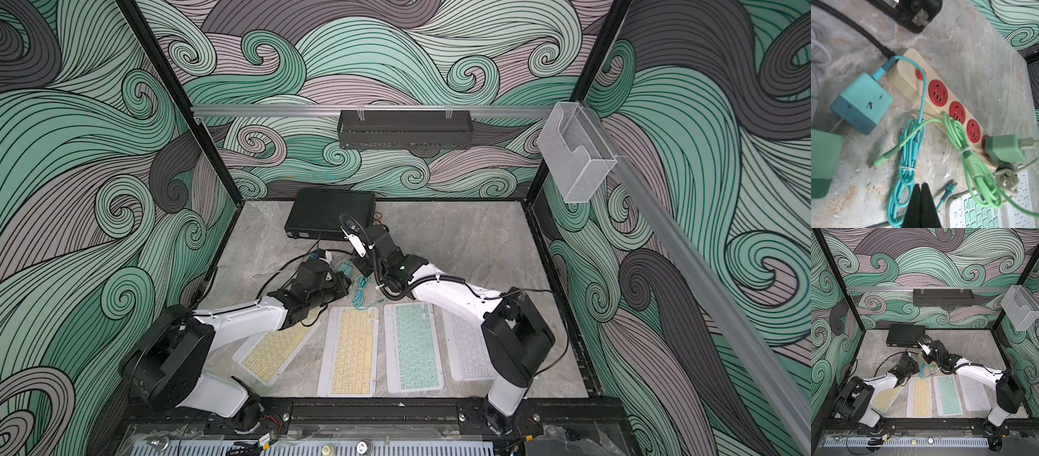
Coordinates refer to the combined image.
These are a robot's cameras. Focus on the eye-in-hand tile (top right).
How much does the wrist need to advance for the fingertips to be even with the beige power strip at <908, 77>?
Roughly 4 in ahead of the tips.

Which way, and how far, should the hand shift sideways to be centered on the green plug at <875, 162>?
For the green plug at <875, 162>: 2 in to the left.

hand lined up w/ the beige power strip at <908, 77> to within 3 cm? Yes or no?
No

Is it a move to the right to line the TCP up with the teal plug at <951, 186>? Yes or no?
Yes

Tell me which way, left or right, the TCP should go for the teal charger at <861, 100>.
Pretty sure it's left.

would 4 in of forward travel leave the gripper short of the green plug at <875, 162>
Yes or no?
No

